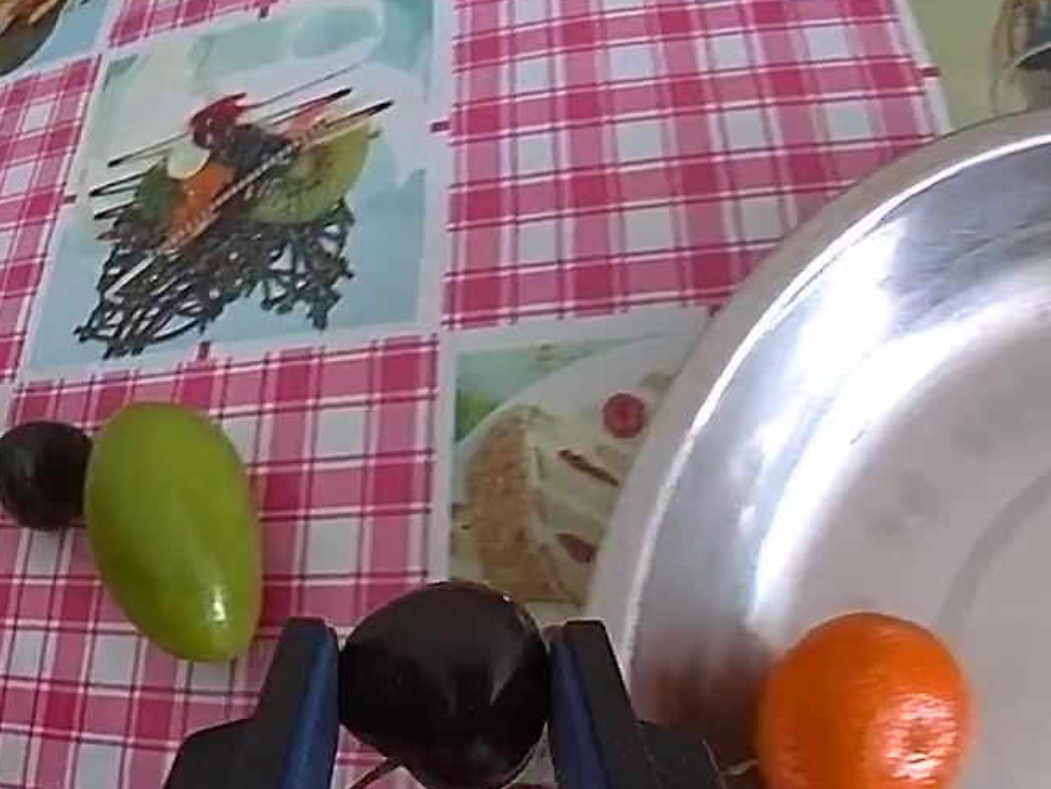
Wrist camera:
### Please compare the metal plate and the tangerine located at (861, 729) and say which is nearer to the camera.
the tangerine

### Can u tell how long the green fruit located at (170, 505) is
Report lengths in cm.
5.1 centimetres

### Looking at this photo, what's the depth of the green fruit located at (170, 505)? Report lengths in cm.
18.6 centimetres

